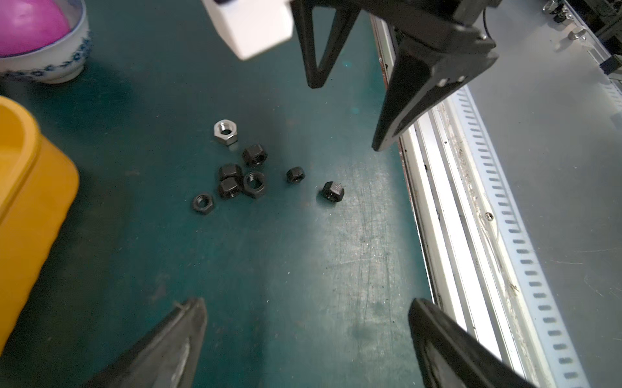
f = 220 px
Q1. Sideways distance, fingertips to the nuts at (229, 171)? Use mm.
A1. 76 mm left, roughly.

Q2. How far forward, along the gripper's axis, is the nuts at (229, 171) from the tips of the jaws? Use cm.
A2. 13.5 cm.

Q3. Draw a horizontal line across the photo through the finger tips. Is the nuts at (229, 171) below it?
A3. No.

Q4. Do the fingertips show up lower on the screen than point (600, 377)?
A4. No.

